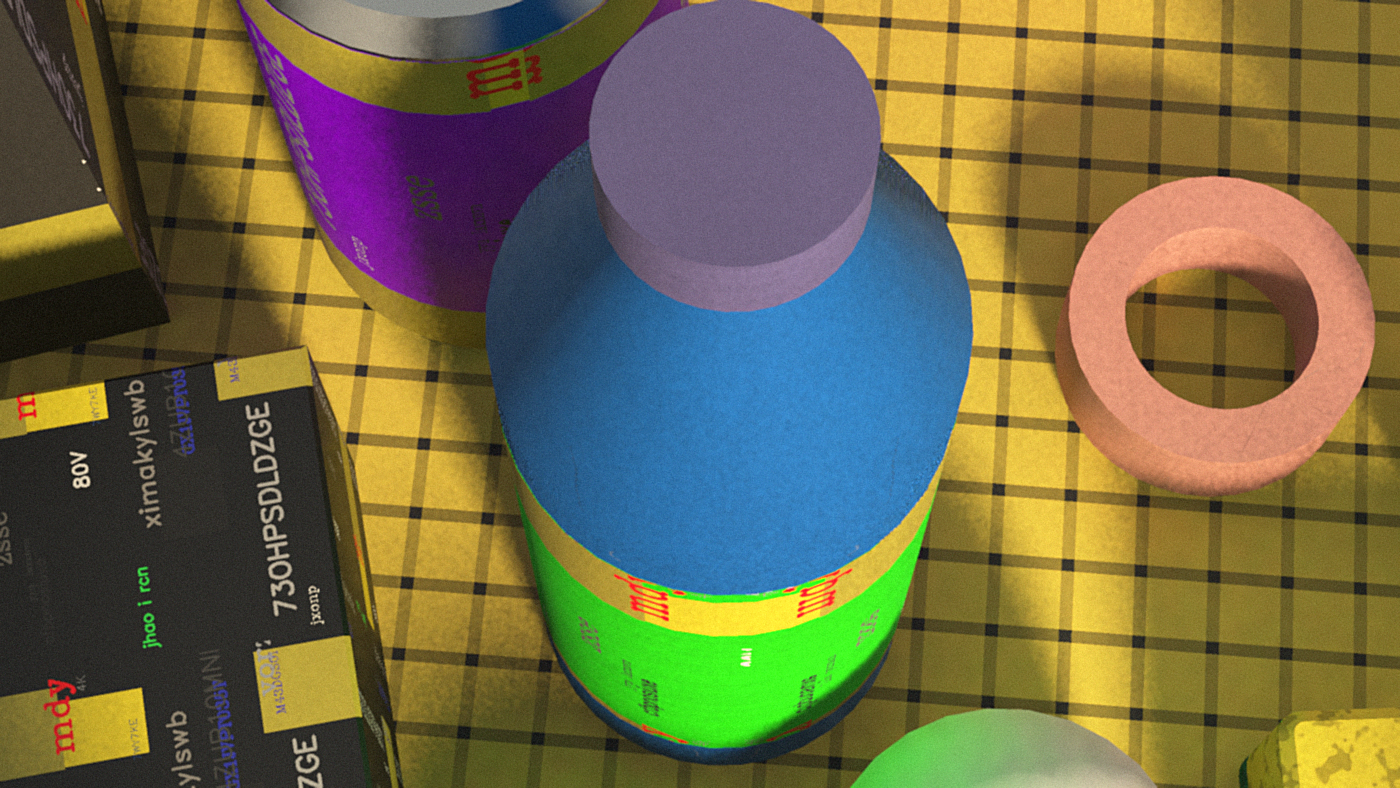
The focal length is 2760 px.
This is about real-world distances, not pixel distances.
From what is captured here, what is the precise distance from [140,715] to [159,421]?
1.72 inches

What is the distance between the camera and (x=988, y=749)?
1.316 feet

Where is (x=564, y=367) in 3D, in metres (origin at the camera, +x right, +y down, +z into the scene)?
(-0.016, -0.003, 0.318)

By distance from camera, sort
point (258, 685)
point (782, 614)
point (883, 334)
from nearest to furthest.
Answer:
1. point (883, 334)
2. point (782, 614)
3. point (258, 685)

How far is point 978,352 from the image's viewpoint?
0.473 meters

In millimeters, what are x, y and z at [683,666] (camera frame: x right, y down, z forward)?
(-2, 38, 385)

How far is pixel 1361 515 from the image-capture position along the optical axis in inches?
18.27

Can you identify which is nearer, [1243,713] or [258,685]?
[258,685]

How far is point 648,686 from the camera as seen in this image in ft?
1.325

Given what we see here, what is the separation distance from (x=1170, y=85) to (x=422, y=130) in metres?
0.163

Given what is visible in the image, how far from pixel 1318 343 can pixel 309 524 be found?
0.555 ft

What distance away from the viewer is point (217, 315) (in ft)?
1.560

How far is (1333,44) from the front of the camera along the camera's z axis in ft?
1.614

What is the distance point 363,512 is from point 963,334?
0.160 metres

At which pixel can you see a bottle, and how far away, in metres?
(727, 385), 0.306 metres

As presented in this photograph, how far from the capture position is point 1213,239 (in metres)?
0.465

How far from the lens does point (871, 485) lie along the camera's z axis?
326 millimetres

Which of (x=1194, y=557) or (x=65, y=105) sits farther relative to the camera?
(x=1194, y=557)
